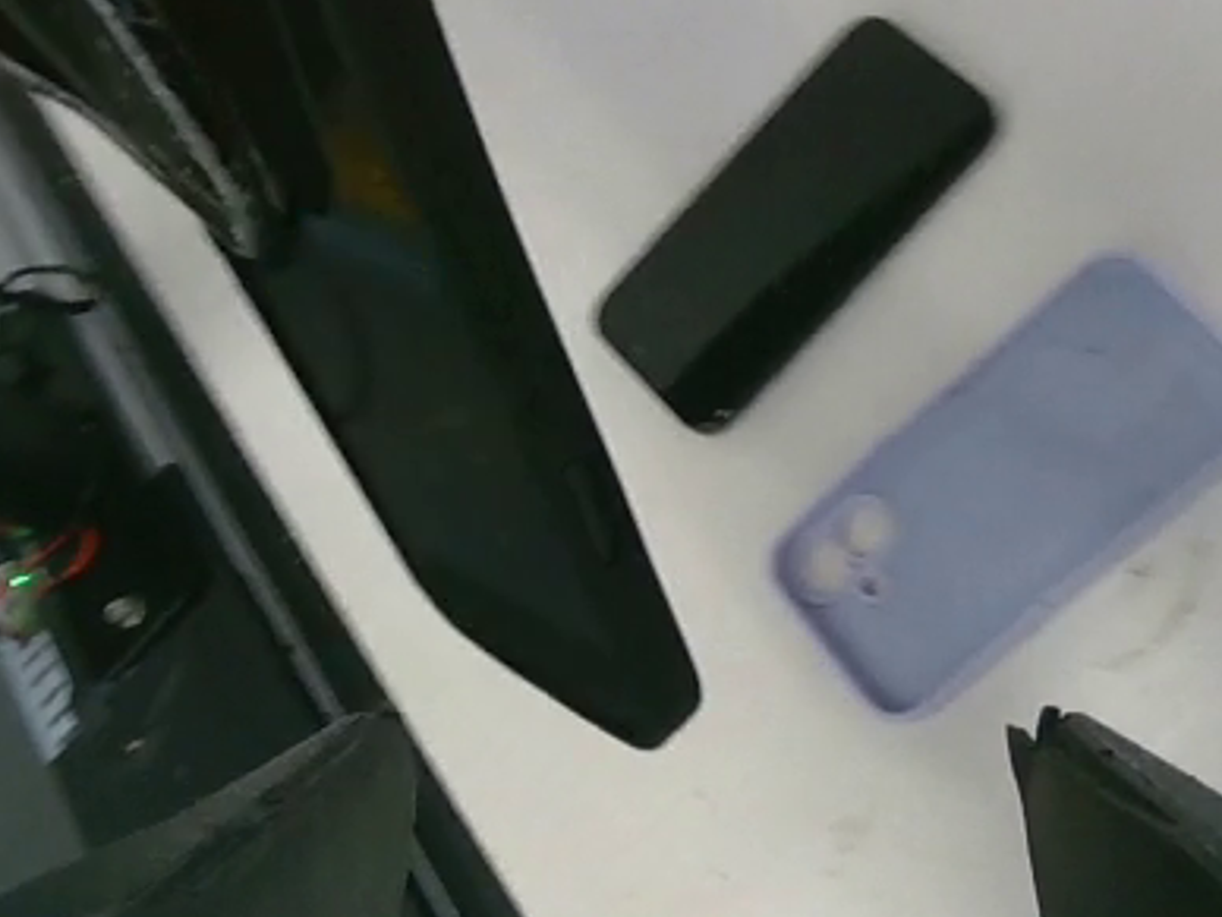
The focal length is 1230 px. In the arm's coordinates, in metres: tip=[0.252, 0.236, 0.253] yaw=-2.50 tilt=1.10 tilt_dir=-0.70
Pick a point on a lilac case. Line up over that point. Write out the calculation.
Lilac case: pixel (1084, 430)
Where the gripper would land: (1051, 781)
Error right in the image ≈ 0.015 m
Error up in the image ≈ 0.105 m
Image right, in the arm's axes = (cos(yaw), sin(yaw)) = (cos(-2.50), sin(-2.50)) = (-0.801, -0.598)
Image up, in the arm's axes = (-sin(yaw), cos(yaw)) = (0.598, -0.801)
Move = error right * image right + error up * image up = 0.015 * (-0.801, -0.598) + 0.105 * (0.598, -0.801) = (0.051, -0.093) m
Goal = tip + move = (0.252, 0.236) + (0.051, -0.093) = (0.303, 0.143) m
Distance to move = sqrt(0.051^2 + (-0.093)^2) = 0.106 m
Lined up before moving (within 0.02 m)? 0.106 >= 0.02, so no
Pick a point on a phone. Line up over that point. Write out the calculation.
Phone: pixel (883, 127)
Where the gripper would land: (1051, 781)
Error right in the image ≈ -0.044 m
Error up in the image ≈ 0.217 m
Image right, in the arm's axes = (cos(yaw), sin(yaw)) = (cos(-2.50), sin(-2.50)) = (-0.801, -0.598)
Image up, in the arm's axes = (-sin(yaw), cos(yaw)) = (0.598, -0.801)
Move = error right * image right + error up * image up = -0.044 * (-0.801, -0.598) + 0.217 * (0.598, -0.801) = (0.165, -0.148) m
Goal = tip + move = (0.252, 0.236) + (0.165, -0.148) = (0.417, 0.088) m
Distance to move = sqrt(0.165^2 + (-0.148)^2) = 0.222 m
Lined up before moving (within 0.02 m)? 0.222 >= 0.02, so no
